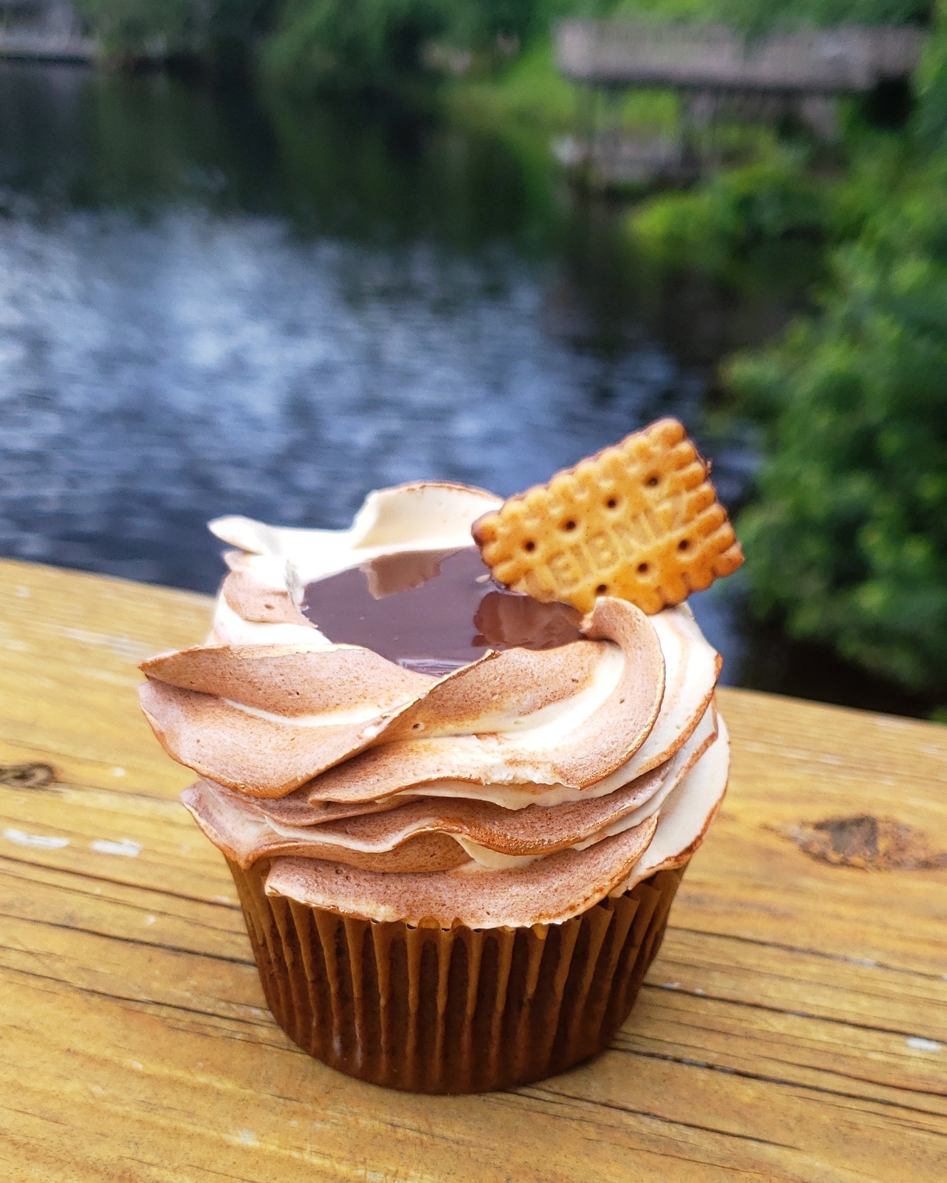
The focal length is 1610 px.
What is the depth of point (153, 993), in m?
0.25
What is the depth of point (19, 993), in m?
0.25
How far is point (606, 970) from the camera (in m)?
0.24
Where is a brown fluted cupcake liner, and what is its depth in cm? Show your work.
Pixel: (454, 988)
Opposite edges: (266, 988), (638, 984)
Size in the image = √((638 - 266)² + (988 - 984)²) = 372 px
Physical size ≈ 5.6 cm
Depth = focal length · physical size / size in the image = 1610 · 5.6 / 372 = 24.2 cm
